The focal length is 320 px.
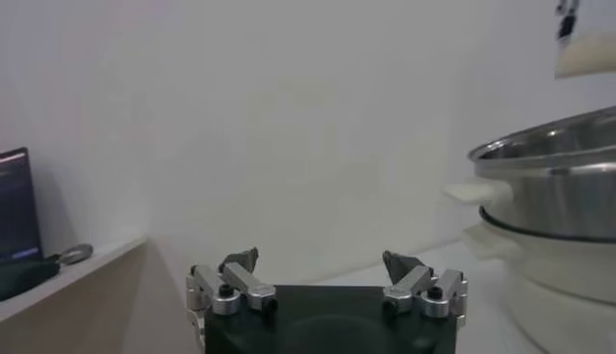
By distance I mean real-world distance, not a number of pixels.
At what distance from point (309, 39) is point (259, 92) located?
0.486ft

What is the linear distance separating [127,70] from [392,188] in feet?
2.024

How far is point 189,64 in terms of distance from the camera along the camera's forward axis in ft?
2.168

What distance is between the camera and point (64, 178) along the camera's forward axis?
70.8 cm

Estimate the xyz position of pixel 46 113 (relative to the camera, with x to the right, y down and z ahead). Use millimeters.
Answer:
(-579, -144, 690)

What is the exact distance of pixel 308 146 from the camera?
672 millimetres

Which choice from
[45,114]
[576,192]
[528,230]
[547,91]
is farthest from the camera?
[45,114]

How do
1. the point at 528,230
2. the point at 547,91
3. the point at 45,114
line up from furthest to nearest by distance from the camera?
the point at 45,114, the point at 547,91, the point at 528,230

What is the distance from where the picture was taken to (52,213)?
0.705 metres

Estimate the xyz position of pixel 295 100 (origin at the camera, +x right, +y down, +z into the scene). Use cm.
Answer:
(-3.0, -16.2, 66.0)

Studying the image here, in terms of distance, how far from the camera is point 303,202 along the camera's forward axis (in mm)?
688

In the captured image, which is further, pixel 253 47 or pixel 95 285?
pixel 95 285

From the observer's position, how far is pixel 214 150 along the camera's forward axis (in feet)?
2.239

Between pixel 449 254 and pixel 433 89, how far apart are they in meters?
0.335

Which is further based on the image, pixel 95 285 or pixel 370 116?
pixel 95 285

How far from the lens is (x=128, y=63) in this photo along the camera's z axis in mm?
667

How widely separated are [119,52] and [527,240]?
783mm

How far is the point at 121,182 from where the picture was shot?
0.702 meters

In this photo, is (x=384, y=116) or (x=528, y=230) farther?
(x=384, y=116)

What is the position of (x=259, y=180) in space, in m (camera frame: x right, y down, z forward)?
(-0.108, 0.004, 0.686)

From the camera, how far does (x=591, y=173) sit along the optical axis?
23.9 centimetres

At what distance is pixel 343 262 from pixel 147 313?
0.474 metres

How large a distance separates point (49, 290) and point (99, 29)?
0.525m
